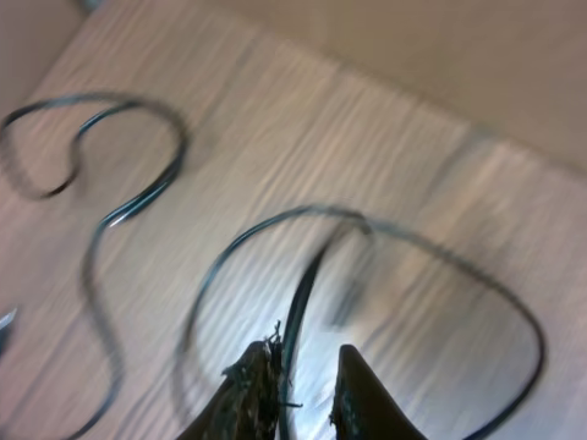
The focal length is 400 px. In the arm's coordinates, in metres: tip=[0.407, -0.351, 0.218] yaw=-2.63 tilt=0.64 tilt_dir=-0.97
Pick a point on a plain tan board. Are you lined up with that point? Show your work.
Plain tan board: pixel (574, 72)
Going straight down, the gripper lands at: (330, 321)
Gap right in the picture ≈ 0.142 m
Gap up in the picture ≈ 0.143 m
Picture right, in the arm's axes = (cos(yaw), sin(yaw)) = (cos(-2.63), sin(-2.63)) = (-0.872, -0.490)
Picture up, in the arm's axes = (-sin(yaw), cos(yaw)) = (0.490, -0.872)
Move = gap right × picture right + gap up × picture up = 0.142 × (-0.872, -0.490) + 0.143 × (0.490, -0.872) = (-0.054, -0.194) m
New position = tip + move = (0.407, -0.351) + (-0.054, -0.194) = (0.353, -0.545) m
Length of the move = √((-0.054)² + (-0.194)²) = 0.201 m
Lined up (within 0.02 m)? 0.201 ≥ 0.02, so no
